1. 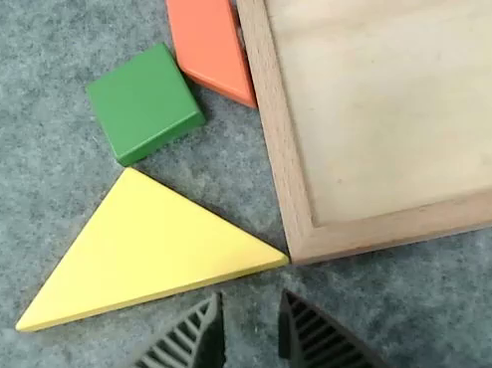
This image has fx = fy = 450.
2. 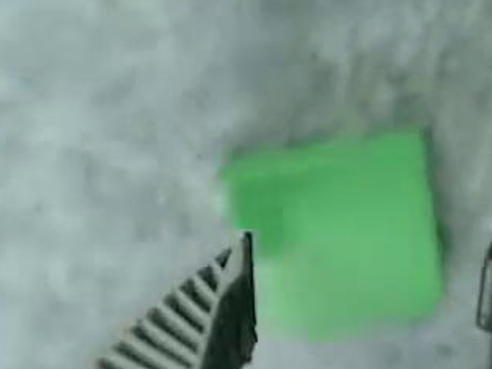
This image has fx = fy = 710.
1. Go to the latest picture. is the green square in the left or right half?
right
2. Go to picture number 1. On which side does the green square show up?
left
